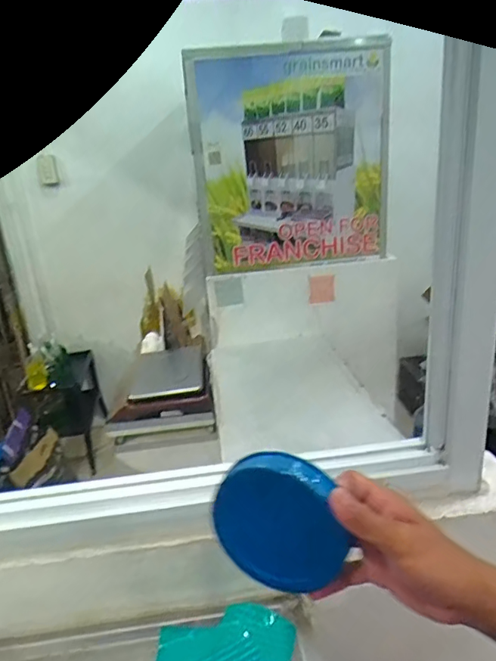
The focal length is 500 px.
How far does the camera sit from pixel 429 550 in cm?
36.5

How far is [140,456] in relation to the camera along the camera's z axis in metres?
1.564

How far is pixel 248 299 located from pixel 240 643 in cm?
91.0

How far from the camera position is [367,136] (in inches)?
50.34

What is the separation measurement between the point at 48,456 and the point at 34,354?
0.518m

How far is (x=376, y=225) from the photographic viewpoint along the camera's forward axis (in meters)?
1.348

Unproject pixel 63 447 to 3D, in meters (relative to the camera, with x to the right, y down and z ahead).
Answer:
(-0.831, 0.525, 2.263)

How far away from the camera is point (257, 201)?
51.55 inches

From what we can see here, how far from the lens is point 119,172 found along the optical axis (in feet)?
7.756

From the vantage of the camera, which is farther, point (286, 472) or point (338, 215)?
point (338, 215)

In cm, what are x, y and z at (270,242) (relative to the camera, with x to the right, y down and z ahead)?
(6.0, -23.7, 135.6)

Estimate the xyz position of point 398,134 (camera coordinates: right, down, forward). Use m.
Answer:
(0.372, -0.487, 1.250)

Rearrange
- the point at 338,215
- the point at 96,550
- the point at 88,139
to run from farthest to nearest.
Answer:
the point at 88,139 → the point at 338,215 → the point at 96,550

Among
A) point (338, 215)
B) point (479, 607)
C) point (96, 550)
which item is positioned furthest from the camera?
point (338, 215)

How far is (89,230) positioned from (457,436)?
2213 mm

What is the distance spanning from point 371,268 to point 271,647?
1.020 m

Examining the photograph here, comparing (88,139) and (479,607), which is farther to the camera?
(88,139)

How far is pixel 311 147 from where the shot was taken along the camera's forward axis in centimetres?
126.6

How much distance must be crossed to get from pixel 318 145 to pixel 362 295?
42.9 centimetres

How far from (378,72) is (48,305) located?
1.991 metres

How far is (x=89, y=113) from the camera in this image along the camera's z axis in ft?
7.335

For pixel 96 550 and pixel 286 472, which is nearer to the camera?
pixel 286 472

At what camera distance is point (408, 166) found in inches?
49.15
